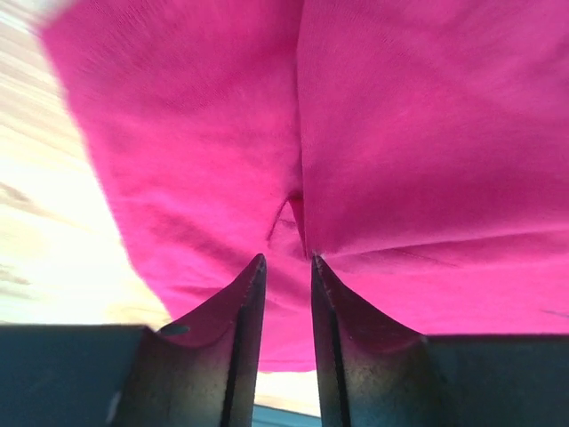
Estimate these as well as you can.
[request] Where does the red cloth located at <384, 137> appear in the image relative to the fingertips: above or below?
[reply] above
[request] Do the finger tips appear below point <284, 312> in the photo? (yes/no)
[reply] no
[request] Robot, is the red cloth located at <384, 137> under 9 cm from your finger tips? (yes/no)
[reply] yes
